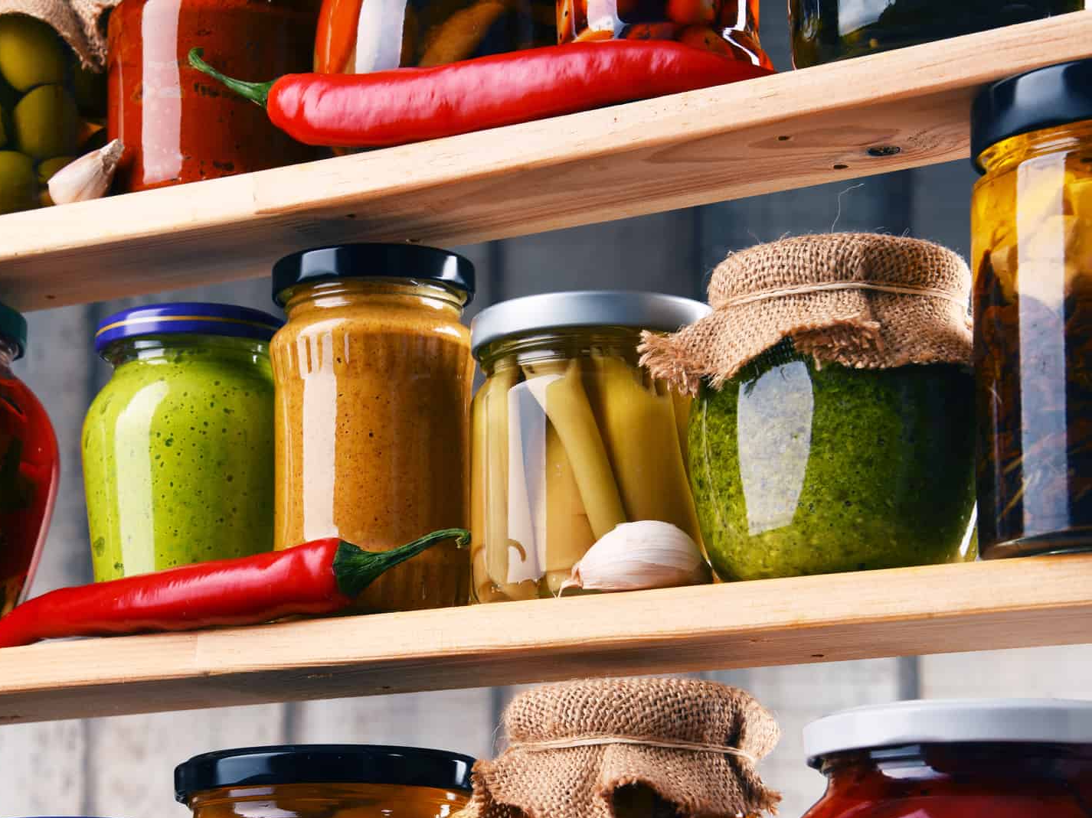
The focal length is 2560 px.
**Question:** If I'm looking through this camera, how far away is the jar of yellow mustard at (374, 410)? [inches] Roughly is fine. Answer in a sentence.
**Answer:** From the viewpoint of this photo, the jar of yellow mustard at (374, 410) is 29 inches away.

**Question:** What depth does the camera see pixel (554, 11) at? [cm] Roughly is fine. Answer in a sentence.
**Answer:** From where the picture was taken, pixel (554, 11) is about 77 centimetres away.

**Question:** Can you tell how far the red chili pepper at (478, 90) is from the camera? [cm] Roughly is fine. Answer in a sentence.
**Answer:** The red chili pepper at (478, 90) is at a depth of 74 centimetres.

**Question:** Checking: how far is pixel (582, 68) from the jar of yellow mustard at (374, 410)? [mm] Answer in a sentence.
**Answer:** From pixel (582, 68) to the jar of yellow mustard at (374, 410) it is 115 millimetres.

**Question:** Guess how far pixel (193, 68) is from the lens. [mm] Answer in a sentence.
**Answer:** From the lens, pixel (193, 68) is about 798 millimetres away.

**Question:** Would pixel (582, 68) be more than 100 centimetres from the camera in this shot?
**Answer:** No

